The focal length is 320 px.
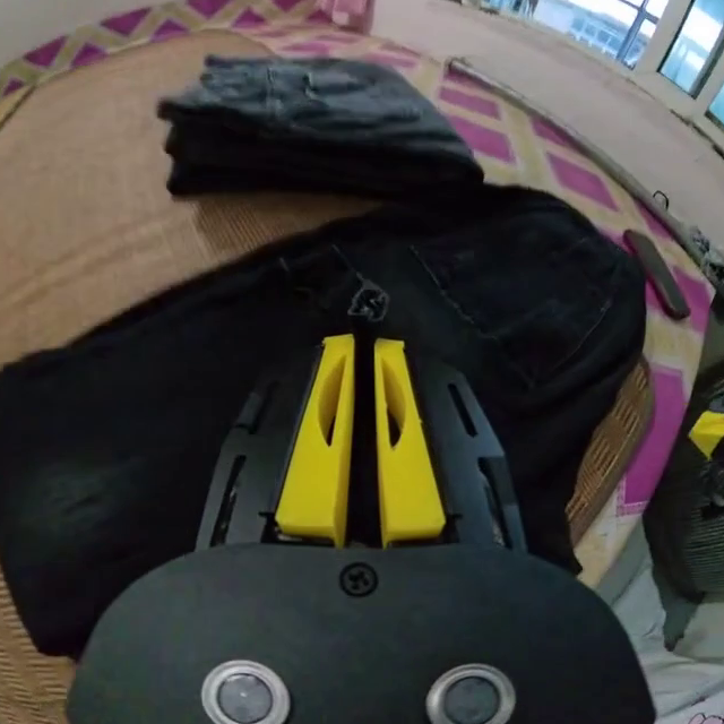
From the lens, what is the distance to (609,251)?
315mm

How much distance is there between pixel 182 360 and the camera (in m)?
0.20

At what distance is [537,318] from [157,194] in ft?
1.35

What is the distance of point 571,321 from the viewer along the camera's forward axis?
0.834 ft

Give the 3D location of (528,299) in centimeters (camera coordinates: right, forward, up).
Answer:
(15.3, 26.4, 5.5)

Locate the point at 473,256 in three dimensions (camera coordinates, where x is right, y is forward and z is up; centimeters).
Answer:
(10.7, 28.4, 10.0)

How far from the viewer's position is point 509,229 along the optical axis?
30.6cm

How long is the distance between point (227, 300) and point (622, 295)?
1.328 ft

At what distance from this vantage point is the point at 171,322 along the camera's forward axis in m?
0.22

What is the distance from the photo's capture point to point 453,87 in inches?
26.73

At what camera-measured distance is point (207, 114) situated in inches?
9.16

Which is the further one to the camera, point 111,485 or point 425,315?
point 425,315

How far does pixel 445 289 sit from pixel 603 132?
93.2 centimetres

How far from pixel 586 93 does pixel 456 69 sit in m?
0.47

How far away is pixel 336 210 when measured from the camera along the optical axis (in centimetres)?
30.3

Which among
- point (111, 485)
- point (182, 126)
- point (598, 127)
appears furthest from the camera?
point (598, 127)

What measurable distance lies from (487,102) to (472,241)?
2.447 ft

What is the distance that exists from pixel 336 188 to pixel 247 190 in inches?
3.83

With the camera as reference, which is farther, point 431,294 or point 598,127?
point 598,127

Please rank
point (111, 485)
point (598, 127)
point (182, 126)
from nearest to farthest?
point (111, 485), point (182, 126), point (598, 127)

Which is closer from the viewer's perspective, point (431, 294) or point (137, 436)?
point (137, 436)

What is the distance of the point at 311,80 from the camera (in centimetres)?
29.5

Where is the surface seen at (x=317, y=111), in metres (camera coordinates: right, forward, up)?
(-0.049, 0.264, 0.256)
